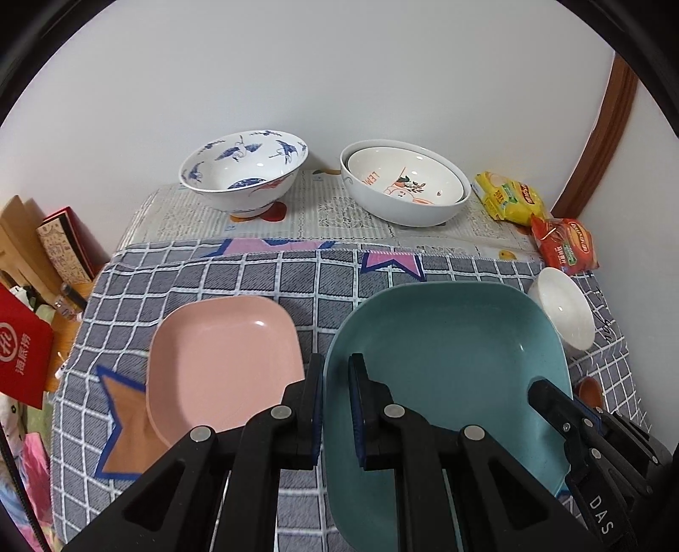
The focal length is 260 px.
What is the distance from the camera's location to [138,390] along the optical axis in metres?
0.186

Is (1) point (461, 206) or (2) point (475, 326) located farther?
(1) point (461, 206)

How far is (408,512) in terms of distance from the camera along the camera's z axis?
41 millimetres

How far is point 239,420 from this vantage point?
0.640 ft

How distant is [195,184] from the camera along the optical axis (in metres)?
0.302

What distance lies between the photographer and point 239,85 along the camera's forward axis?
0.285m

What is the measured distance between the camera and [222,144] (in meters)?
0.336

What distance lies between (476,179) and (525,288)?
0.792 ft

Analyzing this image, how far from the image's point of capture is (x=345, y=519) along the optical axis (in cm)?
8.3

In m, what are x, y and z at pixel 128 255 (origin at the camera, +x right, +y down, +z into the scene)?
(-0.297, -0.057, 0.285)

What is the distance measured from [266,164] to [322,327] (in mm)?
288

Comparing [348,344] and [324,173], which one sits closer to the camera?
[348,344]

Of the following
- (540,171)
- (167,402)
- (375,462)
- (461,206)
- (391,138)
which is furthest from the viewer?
(540,171)

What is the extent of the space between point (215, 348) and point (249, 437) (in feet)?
0.600

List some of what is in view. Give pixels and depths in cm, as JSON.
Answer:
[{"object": "teal plate", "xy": [446, 374], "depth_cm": 13.1}, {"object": "pink plate", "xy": [225, 361], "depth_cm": 22.0}, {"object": "checked cloth", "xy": [255, 276], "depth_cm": 26.7}, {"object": "blue-patterned bowl", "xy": [244, 170], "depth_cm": 37.1}, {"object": "nested white bowls", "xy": [403, 183], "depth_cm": 40.2}]

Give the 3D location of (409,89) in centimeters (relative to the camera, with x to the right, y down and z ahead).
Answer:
(12.0, -33.4, 31.4)

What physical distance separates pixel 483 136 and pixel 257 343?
0.523 metres

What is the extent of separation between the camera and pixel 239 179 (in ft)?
1.211
